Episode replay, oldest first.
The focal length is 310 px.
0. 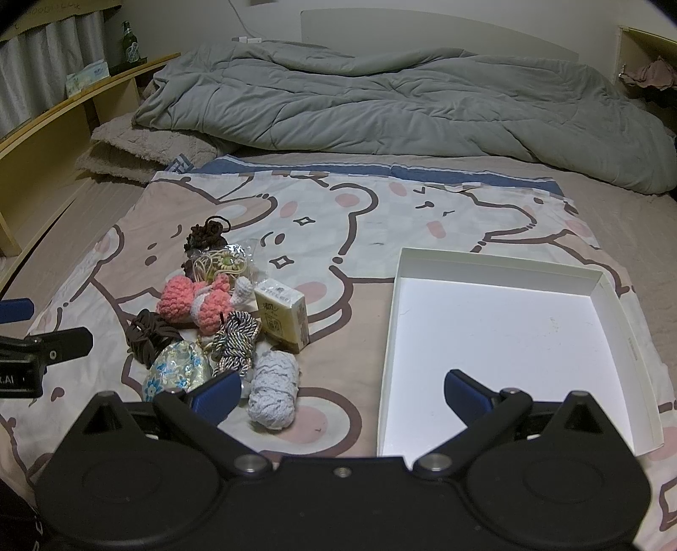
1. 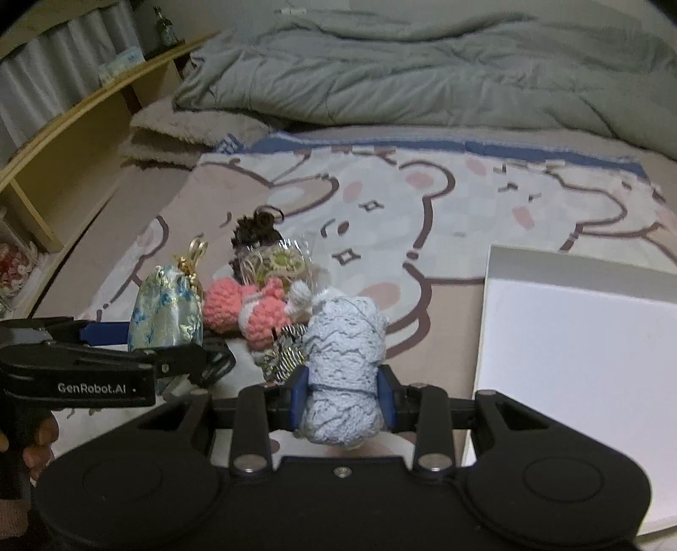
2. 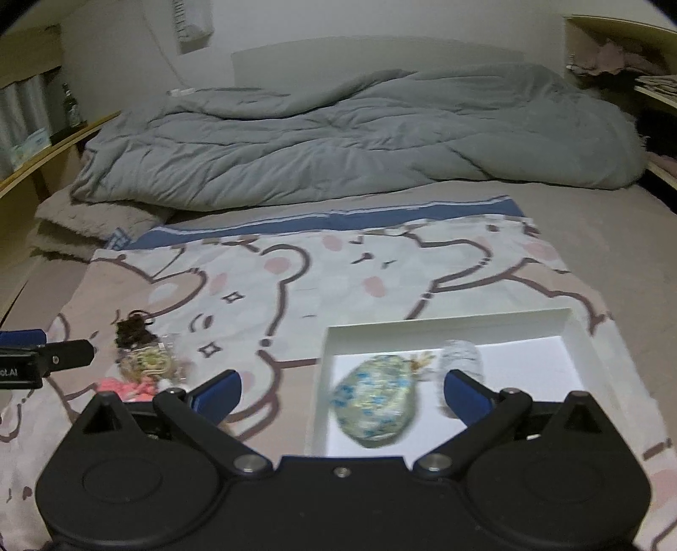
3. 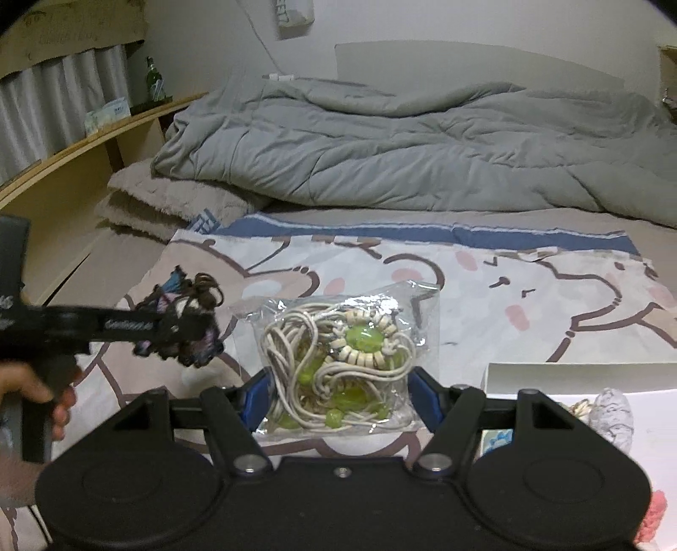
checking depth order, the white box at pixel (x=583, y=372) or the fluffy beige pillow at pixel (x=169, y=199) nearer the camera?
white box
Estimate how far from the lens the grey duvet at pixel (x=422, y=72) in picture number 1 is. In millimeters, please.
591
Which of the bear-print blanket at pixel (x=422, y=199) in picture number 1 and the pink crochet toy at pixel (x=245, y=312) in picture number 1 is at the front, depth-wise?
pink crochet toy
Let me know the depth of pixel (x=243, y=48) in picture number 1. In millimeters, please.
595
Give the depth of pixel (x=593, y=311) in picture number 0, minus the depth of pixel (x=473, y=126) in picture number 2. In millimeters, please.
-351
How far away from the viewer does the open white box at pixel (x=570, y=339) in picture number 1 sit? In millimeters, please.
261
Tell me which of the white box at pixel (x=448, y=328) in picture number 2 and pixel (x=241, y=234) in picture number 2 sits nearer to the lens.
white box at pixel (x=448, y=328) in picture number 2
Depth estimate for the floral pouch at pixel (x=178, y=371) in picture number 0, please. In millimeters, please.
302
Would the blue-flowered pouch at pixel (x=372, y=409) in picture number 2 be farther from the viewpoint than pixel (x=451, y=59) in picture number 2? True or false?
False.
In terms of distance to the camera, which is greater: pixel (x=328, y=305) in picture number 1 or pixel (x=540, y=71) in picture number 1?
pixel (x=540, y=71) in picture number 1
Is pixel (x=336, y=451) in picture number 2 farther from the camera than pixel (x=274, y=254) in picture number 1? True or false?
False.
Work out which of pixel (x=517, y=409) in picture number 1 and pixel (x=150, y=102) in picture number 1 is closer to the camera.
pixel (x=517, y=409) in picture number 1
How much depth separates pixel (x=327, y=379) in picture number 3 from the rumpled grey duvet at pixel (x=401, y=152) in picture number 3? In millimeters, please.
538
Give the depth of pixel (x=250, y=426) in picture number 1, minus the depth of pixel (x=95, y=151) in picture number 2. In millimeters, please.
-485
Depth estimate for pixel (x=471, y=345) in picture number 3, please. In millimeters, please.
351
